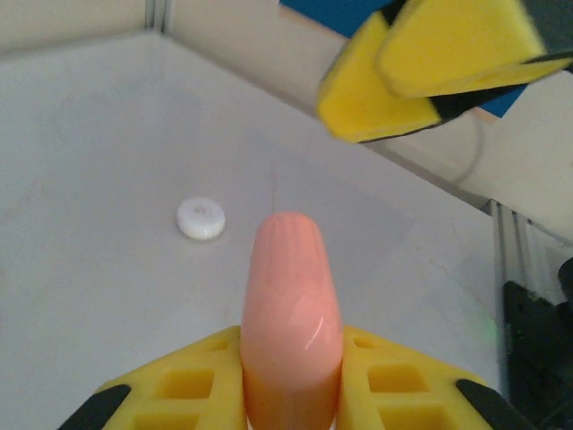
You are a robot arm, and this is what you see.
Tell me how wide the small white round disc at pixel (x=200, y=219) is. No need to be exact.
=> roughly 5 cm
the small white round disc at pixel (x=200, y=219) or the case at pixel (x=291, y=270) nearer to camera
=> the case
